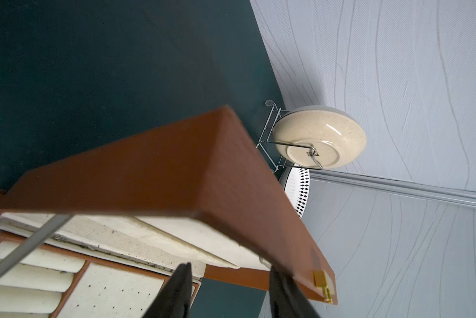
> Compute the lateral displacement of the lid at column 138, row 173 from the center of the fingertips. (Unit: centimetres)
2.5 left
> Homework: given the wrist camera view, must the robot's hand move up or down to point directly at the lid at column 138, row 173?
up
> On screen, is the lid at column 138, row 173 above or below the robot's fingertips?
above
